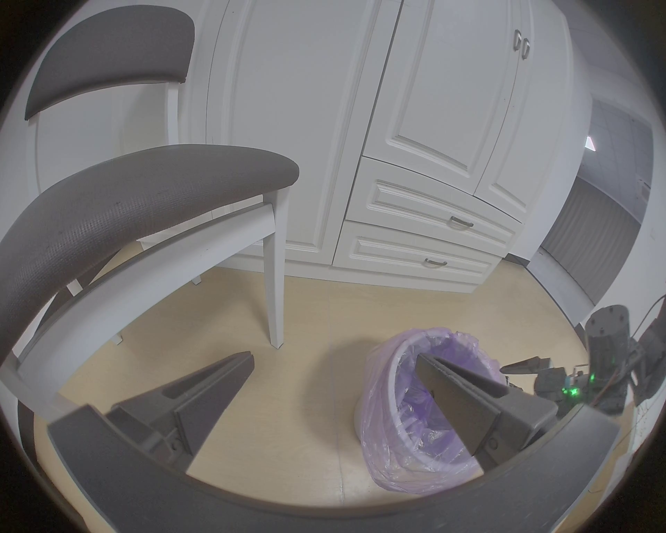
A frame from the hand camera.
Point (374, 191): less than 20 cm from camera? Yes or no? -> No
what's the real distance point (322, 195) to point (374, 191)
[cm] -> 14.1
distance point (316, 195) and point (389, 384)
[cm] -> 45.3
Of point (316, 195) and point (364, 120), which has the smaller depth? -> point (364, 120)
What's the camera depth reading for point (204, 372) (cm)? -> 6.1
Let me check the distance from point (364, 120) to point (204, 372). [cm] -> 50.3
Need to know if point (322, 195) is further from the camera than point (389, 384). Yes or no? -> Yes
